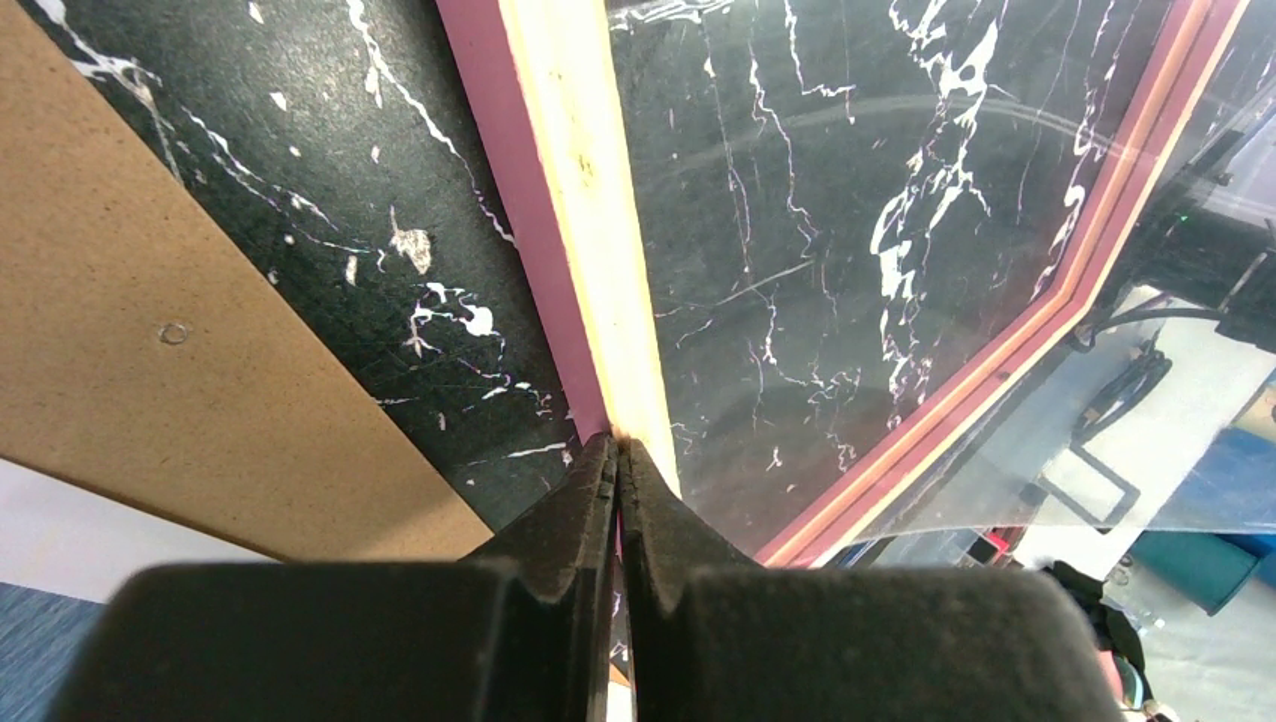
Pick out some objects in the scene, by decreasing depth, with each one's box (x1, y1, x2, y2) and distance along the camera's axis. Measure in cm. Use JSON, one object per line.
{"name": "clear plastic sheet", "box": [608, 0, 1276, 719], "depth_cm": 27.0}
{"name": "brown fiberboard sheet", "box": [0, 0, 489, 560], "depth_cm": 8.9}

